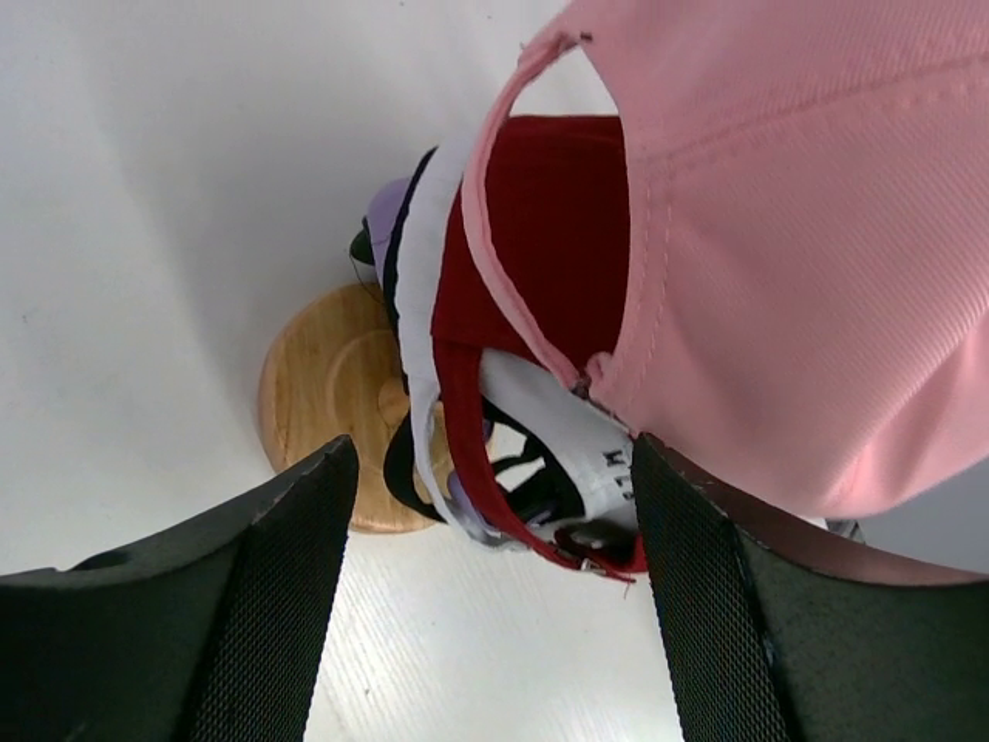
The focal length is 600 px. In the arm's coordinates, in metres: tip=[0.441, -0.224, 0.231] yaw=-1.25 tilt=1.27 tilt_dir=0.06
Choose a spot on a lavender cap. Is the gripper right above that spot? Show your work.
Lavender cap: at (388, 209)
Going straight down, the gripper lands at: (230, 502)
Gap right in the picture ≈ 0.009 m
Gap up in the picture ≈ 0.107 m
Picture right, in the arm's axes = (cos(yaw), sin(yaw)) = (cos(-1.25), sin(-1.25)) = (0.315, -0.949)
Picture up, in the arm's axes = (-sin(yaw), cos(yaw)) = (0.949, 0.315)
Move = gap right × picture right + gap up × picture up = 0.009 × (0.315, -0.949) + 0.107 × (0.949, 0.315) = (0.104, 0.025) m
New position = tip + move = (0.441, -0.224) + (0.104, 0.025) = (0.545, -0.199) m
Length of the move = √(0.104² + 0.025²) = 0.107 m
Lined up (within 0.02 m)? 0.107 ≥ 0.02, so no
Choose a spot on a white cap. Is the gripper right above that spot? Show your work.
White cap: at (419, 309)
Going straight down, the gripper lands at: (230, 502)
Gap right in the picture ≈ 0.010 m
Gap up in the picture ≈ 0.055 m
Picture right, in the arm's axes = (cos(yaw), sin(yaw)) = (cos(-1.25), sin(-1.25)) = (0.315, -0.949)
Picture up, in the arm's axes = (-sin(yaw), cos(yaw)) = (0.949, 0.315)
Move = gap right × picture right + gap up × picture up = 0.010 × (0.315, -0.949) + 0.055 × (0.949, 0.315) = (0.055, 0.008) m
New position = tip + move = (0.441, -0.224) + (0.055, 0.008) = (0.496, -0.216) m
Length of the move = √(0.055² + 0.008²) = 0.056 m
Lined up (within 0.02 m)? 0.056 ≥ 0.02, so no
